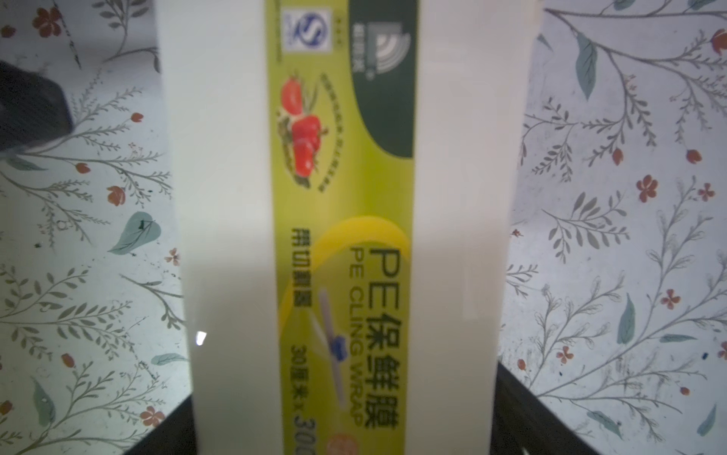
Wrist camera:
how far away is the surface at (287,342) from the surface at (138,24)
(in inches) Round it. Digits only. 8
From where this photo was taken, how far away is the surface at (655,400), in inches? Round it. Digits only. 8
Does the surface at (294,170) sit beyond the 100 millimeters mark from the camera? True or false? false
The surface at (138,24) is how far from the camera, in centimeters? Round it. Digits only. 15
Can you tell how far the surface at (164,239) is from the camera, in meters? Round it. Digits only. 0.16
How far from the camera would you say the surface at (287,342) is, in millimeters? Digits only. 66
